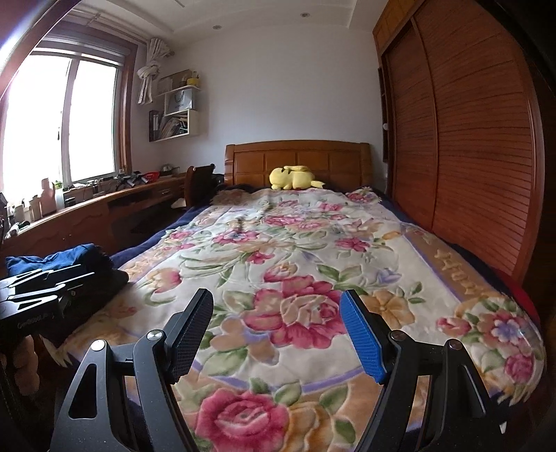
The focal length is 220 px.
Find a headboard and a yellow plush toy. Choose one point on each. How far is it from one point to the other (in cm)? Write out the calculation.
Headboard: at (340, 163), depth ≈ 189.1 cm
Yellow plush toy: at (286, 178), depth ≈ 176.3 cm
Offset in the image plane ≈ 54.5 cm
Depth offset = 189.1 − 176.3 = 12.8 cm
Distance = √(offset in the image plane² + depth offset²) = √(54.5² + 12.8²) = 56.0 cm
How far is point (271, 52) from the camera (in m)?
1.655
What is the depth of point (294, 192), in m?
1.662
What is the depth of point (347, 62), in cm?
160.4
